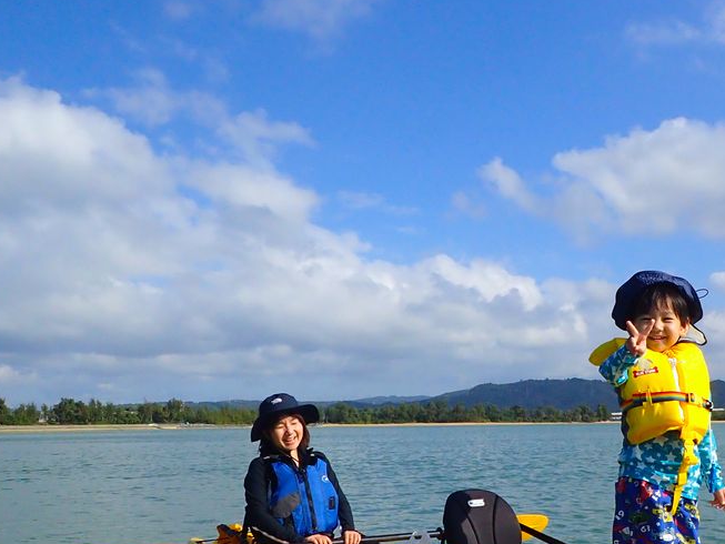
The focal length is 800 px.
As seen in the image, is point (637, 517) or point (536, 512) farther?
point (536, 512)

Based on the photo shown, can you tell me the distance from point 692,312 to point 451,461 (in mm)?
31222

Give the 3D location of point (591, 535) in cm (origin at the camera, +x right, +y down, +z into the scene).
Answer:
(380, 440, 1284)

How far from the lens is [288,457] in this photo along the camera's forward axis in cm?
817

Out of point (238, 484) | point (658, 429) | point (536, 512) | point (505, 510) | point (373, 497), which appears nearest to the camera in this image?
point (658, 429)

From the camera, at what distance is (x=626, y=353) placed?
5106 millimetres

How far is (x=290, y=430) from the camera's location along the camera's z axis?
26.7 feet

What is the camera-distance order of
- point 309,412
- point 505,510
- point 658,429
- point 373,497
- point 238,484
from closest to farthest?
point 658,429, point 505,510, point 309,412, point 373,497, point 238,484

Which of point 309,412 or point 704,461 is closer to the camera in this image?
point 704,461

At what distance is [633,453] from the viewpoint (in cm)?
518

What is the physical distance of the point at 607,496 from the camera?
61.6 ft

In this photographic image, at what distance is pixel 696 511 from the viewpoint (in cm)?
533

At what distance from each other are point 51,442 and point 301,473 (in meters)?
73.8

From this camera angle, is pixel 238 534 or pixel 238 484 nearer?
pixel 238 534

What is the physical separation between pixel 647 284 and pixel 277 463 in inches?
175

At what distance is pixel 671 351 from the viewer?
525cm

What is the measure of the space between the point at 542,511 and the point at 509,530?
1078 centimetres

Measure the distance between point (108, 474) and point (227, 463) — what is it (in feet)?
24.6

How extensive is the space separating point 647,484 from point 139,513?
15.4 meters

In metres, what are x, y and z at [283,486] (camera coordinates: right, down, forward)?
(-0.80, 2.22, 8.14)

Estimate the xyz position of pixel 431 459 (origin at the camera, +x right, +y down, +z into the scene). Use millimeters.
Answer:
(3298, 9005, 37659)

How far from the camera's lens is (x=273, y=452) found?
27.1 feet

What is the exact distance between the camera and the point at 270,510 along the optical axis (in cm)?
813
